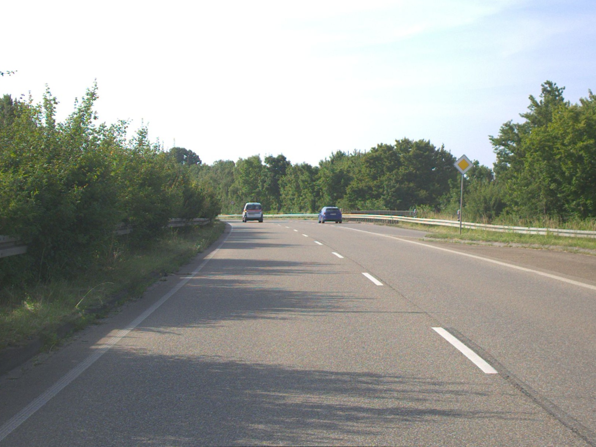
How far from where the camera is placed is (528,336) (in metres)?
14.1

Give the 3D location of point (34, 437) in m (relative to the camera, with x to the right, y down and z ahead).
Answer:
(-1.69, 1.36, 8.19)

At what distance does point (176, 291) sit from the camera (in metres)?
20.9

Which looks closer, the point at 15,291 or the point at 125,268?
the point at 15,291

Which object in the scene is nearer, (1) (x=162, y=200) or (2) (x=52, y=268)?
(2) (x=52, y=268)

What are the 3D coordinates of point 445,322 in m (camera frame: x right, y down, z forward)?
(1.83, 1.22, 15.84)

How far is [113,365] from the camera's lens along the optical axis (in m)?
11.7

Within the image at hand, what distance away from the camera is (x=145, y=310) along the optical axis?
17.5 meters

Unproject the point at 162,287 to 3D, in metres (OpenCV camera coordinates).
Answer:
(-2.34, 1.09, 22.11)

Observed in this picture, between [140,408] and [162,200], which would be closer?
[140,408]

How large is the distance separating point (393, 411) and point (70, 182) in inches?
390

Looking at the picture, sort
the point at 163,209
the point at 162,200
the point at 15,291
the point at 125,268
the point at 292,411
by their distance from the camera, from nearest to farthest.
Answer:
the point at 292,411
the point at 15,291
the point at 125,268
the point at 163,209
the point at 162,200

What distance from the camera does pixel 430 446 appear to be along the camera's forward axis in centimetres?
792

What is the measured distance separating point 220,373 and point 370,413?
2.33 metres

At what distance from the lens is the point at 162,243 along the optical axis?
28795 millimetres

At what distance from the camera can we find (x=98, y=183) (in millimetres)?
19710

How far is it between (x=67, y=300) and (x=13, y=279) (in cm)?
190

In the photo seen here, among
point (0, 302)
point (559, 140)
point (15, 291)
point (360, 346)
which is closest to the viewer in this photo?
point (360, 346)

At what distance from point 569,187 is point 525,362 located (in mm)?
57102

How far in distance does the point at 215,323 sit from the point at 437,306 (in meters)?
3.81

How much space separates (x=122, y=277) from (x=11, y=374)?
9.68m

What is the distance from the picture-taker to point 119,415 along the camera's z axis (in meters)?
9.02

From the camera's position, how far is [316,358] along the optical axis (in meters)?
12.1
